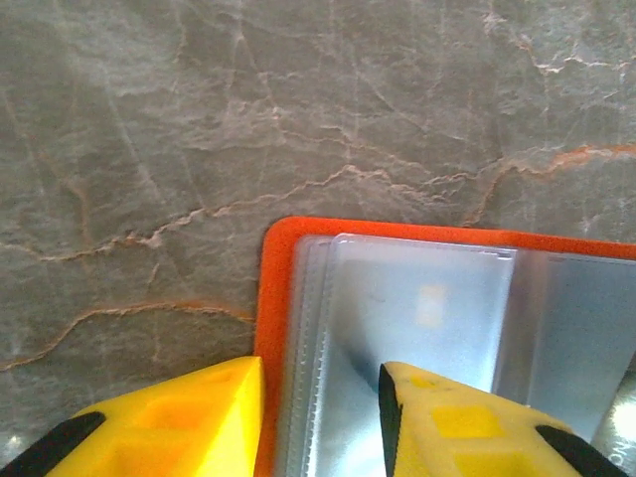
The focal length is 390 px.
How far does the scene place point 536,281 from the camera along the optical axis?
11.6cm

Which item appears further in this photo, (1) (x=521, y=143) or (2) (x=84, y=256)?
(1) (x=521, y=143)

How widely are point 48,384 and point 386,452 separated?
0.237 feet

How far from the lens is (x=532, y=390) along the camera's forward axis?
120 millimetres

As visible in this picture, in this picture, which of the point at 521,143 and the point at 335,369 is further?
the point at 521,143

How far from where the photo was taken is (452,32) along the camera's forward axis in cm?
10.6

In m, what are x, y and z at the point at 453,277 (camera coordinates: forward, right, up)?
(0.104, 0.037, -0.010)

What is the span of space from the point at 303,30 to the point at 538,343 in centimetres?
11.0

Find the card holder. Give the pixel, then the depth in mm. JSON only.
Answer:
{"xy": [417, 318], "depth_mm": 102}

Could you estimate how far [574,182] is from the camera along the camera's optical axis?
5.24 inches

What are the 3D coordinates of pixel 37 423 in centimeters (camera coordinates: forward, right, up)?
(7.8, -5.6, -3.7)

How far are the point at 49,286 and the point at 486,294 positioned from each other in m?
0.106

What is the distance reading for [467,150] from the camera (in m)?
0.113

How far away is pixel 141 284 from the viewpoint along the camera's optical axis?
83mm

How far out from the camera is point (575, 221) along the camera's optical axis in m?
0.136

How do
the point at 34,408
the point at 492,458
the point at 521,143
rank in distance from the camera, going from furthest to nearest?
the point at 521,143, the point at 34,408, the point at 492,458

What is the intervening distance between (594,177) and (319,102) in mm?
108

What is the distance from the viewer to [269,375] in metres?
0.095
